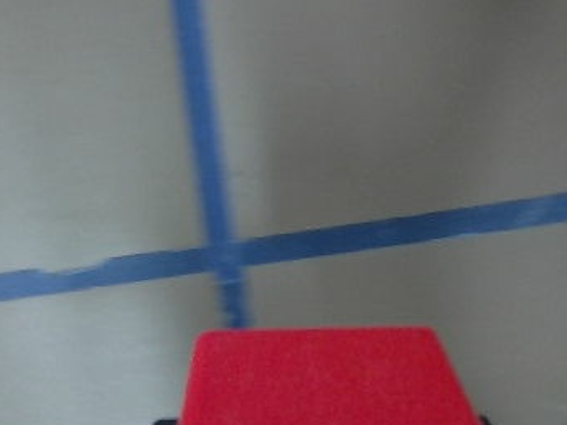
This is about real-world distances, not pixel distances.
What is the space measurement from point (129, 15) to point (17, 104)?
0.158ft

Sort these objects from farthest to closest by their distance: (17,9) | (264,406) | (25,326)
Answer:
1. (25,326)
2. (17,9)
3. (264,406)

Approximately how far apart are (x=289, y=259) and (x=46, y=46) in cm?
10.7

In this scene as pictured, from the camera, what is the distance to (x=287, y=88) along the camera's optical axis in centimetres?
25.0

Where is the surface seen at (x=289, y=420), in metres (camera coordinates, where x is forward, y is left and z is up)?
(0.122, -0.001, -0.033)

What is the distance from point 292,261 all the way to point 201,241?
0.032 metres

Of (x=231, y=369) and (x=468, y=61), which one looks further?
(x=468, y=61)

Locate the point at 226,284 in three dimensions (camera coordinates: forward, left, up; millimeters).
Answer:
(265, 20, -25)

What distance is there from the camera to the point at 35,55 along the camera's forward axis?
24.7 centimetres

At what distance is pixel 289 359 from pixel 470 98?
0.467ft

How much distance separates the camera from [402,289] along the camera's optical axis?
266 mm

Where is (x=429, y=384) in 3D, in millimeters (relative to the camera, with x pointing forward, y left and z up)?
(133, -25, -29)

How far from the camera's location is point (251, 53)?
247mm

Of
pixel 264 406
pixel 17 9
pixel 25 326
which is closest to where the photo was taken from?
pixel 264 406

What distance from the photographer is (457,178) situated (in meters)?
0.257

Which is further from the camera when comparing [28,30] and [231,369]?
[28,30]

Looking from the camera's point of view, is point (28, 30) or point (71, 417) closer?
point (28, 30)

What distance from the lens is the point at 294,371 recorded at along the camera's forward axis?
13.5 cm

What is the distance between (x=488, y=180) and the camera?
0.257 meters

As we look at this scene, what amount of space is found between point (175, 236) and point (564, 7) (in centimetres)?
14.7

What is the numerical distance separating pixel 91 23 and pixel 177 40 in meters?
0.028

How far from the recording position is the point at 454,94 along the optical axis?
251mm

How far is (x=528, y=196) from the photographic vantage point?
25.9cm
